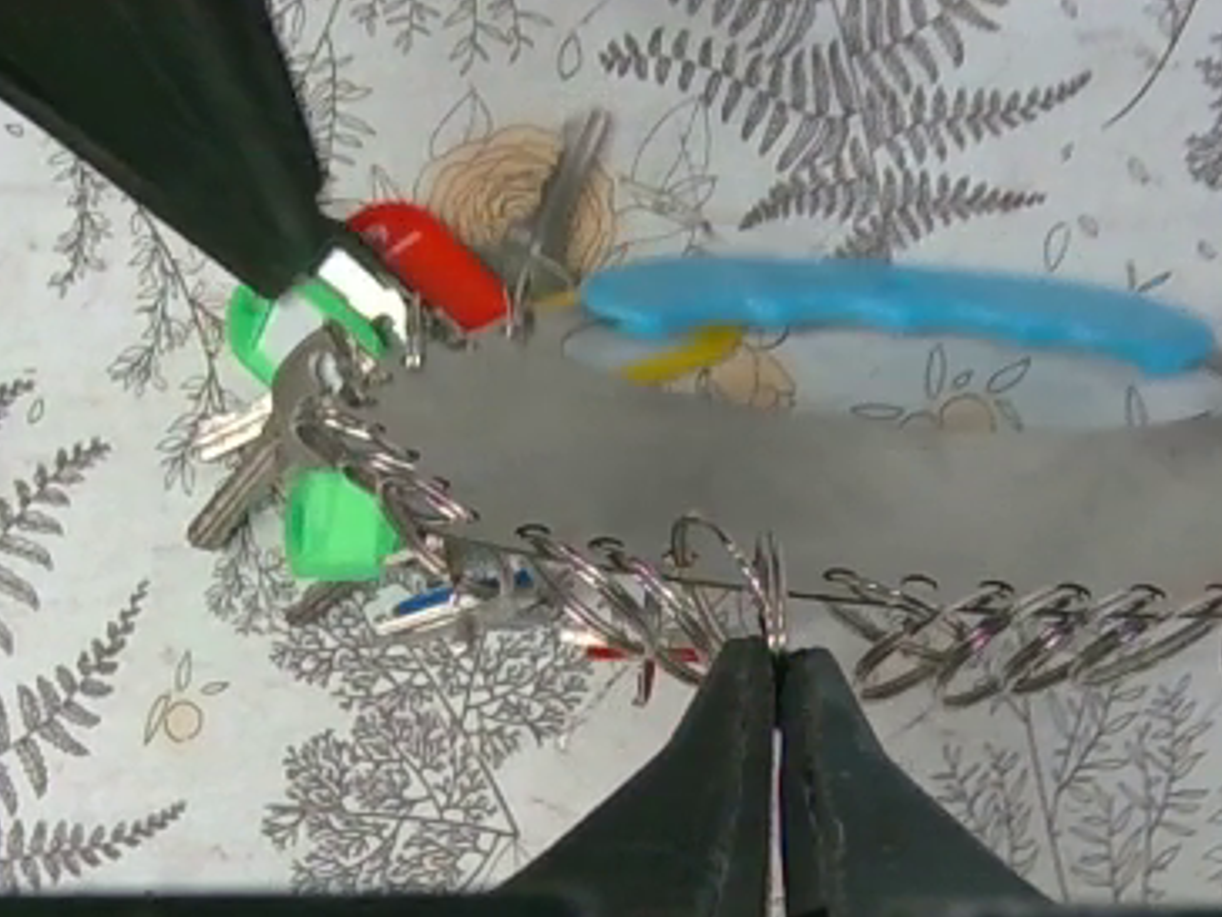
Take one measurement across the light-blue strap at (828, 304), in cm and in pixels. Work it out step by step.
Actual size ≈ 12.3 cm
Endpoints: (585, 285), (1211, 334)
Apparent size = √((1211 − 585)² + (334 − 285)²) = 628 px
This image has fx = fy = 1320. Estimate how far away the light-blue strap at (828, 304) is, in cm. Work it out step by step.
Distance from the camera = focal length × actual size / apparent size = 1320 × 12.3 / 628 = 25.9 cm
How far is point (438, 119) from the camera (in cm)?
26.3
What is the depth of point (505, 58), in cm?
26.4
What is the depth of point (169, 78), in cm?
10.6
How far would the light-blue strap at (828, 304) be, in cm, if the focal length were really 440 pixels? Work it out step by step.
Distance from the camera = focal length × actual size / apparent size = 440 × 12.3 / 628 = 8.6 cm
